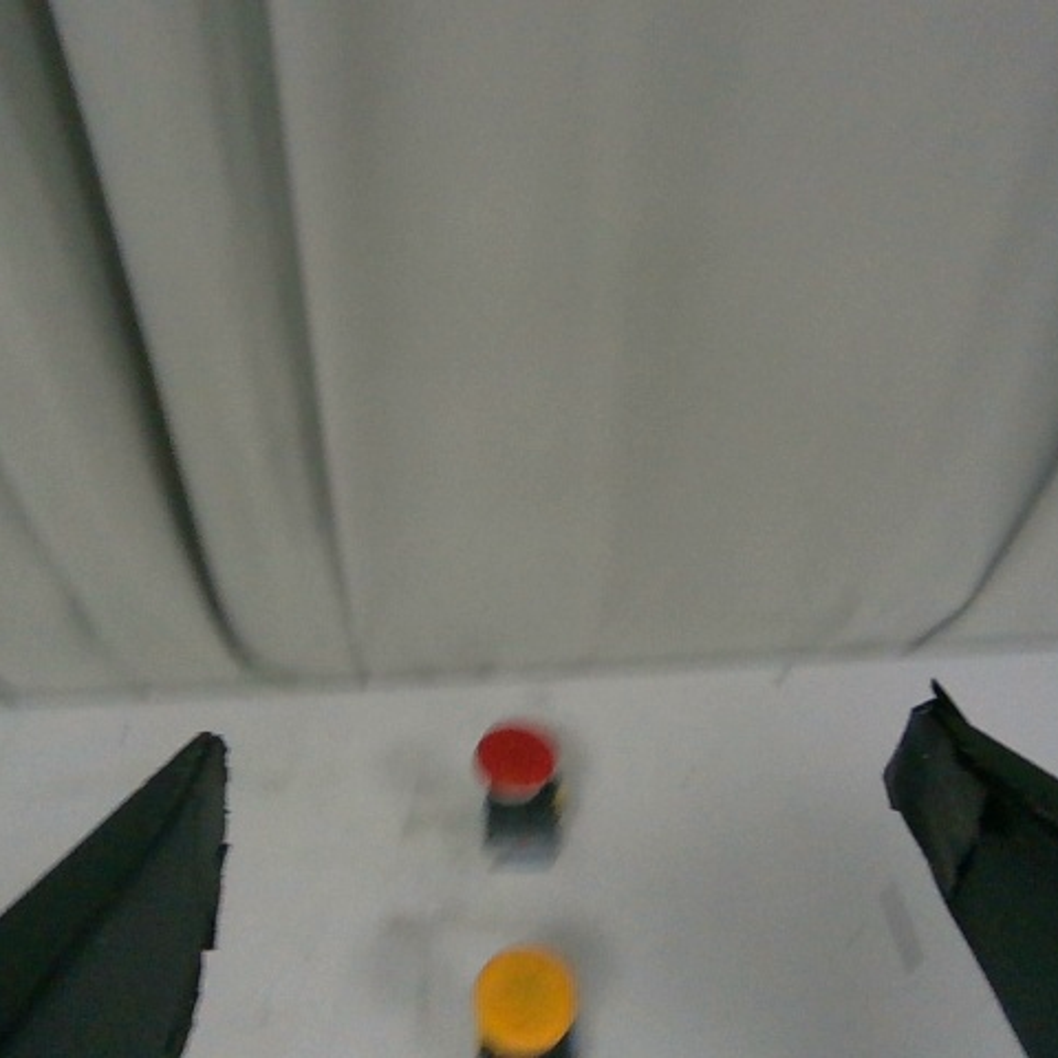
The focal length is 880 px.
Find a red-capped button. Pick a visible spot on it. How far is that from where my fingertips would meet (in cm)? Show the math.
Where the fingertips would meet: at (526, 736), depth ≈ 10.0 cm
Red-capped button: at (516, 754), depth ≈ 39.0 cm
Ahead = object depth - fingertip depth = 39.0 - 10.0 = 29.0 cm
Right of the fingertips ≈ 1.8 cm
Down from the fingertips ≈ 7.3 cm
Distance = √(ahead² + right² + down²) = √(29.0² + 1.8² + 7.3²) = 30.0 cm
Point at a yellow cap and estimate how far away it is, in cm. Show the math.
Pixel: (527, 1001)
Edges: (474, 1002), (576, 1002)
Apparent size = 576 - 474 = 102 px
Physical size ≈ 3.6 cm
Distance = focal length × physical size / apparent size = 880 × 3.6 / 102 = 31.1 cm
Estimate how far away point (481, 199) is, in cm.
31.5
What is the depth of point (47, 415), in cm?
37.8
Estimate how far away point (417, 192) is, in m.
0.311
